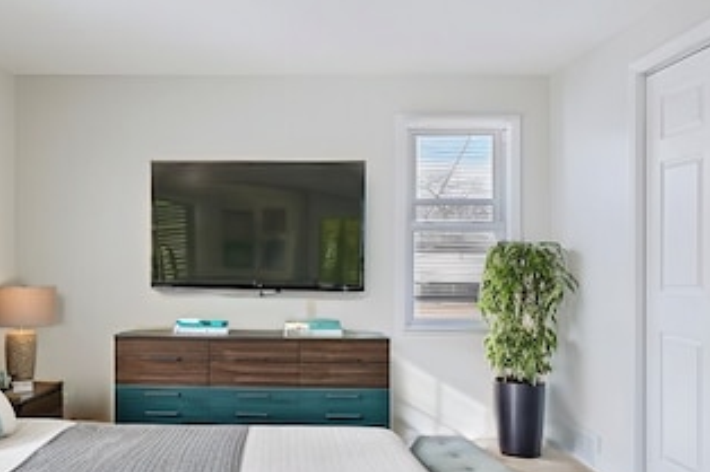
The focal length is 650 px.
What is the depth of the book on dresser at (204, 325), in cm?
423.8
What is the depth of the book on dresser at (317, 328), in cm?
421.9
